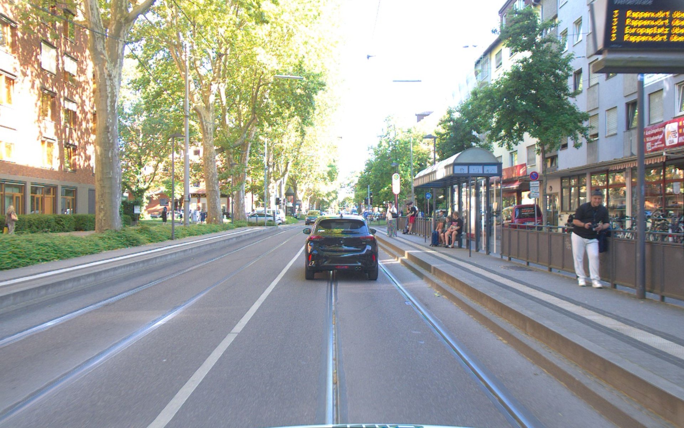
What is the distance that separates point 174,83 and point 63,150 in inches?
424

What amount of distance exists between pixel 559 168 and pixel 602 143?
8.55ft

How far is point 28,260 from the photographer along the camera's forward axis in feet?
43.7

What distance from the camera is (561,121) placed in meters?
25.3

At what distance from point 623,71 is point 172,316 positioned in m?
6.84

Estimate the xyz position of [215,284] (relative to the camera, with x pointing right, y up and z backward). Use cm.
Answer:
(-288, -153, -1256)

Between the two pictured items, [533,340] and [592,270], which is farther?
[592,270]

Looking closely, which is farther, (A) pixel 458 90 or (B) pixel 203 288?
(A) pixel 458 90

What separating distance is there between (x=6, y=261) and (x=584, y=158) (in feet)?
93.7

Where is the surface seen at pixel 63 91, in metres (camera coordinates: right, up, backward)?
(-20.06, 8.01, -40.69)

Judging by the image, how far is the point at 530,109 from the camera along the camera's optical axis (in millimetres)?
26141

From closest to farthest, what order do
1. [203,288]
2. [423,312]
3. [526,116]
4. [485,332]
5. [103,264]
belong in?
[485,332] < [423,312] < [203,288] < [103,264] < [526,116]

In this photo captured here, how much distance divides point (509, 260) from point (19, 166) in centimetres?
3153

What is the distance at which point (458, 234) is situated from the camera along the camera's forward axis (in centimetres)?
2051

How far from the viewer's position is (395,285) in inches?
478

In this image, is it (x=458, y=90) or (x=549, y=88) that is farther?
(x=458, y=90)

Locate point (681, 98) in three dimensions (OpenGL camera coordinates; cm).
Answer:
(1350, 431, -2325)

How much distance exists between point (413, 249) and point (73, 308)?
11.2 metres

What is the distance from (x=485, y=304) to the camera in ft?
28.8

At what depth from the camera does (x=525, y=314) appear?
6.98m

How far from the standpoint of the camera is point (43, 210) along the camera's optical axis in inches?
1501

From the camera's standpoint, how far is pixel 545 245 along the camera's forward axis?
12942 mm

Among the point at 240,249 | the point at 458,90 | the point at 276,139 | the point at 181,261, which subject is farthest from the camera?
the point at 276,139
